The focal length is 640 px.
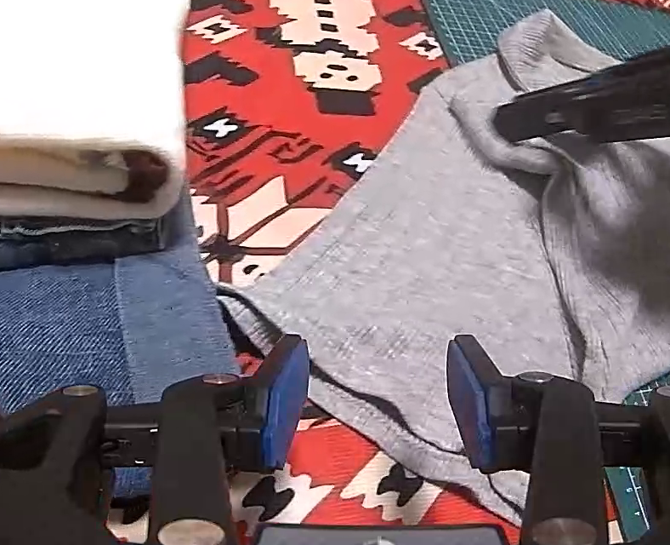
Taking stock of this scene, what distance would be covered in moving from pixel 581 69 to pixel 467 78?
0.292 feet

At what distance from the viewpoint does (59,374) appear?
17.8 cm

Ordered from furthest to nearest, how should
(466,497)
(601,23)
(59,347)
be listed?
(601,23) > (466,497) > (59,347)

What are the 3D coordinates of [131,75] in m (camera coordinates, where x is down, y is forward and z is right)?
(-0.065, 0.199, -0.070)

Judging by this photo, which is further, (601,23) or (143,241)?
(601,23)

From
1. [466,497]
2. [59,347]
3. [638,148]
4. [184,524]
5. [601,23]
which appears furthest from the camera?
[601,23]

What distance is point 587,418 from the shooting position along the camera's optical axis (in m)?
0.089

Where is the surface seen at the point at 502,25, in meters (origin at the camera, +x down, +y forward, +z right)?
(-0.170, 0.406, 0.116)

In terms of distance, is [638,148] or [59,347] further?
[638,148]

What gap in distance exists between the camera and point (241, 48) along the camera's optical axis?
1.106 feet

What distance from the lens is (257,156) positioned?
0.938ft

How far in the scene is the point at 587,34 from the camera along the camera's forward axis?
42.6 cm

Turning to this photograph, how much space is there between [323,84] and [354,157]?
0.057 meters

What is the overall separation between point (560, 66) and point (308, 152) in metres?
0.181

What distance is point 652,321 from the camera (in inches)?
10.07

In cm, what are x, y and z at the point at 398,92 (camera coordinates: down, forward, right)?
(-9.8, 33.7, 3.4)

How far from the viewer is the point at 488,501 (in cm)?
20.1

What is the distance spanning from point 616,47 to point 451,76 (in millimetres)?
183

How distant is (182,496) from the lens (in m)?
0.073

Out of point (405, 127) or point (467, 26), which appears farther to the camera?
point (467, 26)

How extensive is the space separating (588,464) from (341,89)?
0.929ft

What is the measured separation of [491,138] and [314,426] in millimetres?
173

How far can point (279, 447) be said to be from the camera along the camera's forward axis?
0.105 metres
